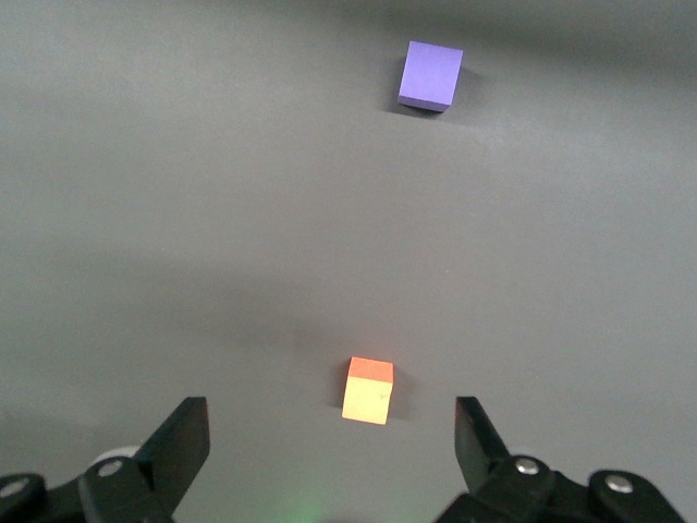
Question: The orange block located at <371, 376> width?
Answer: Around 5.8 cm across.

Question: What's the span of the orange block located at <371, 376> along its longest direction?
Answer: 8.2 cm.

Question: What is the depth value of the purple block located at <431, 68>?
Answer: That's 47.3 cm.

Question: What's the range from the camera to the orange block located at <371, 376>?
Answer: About 56.9 cm.

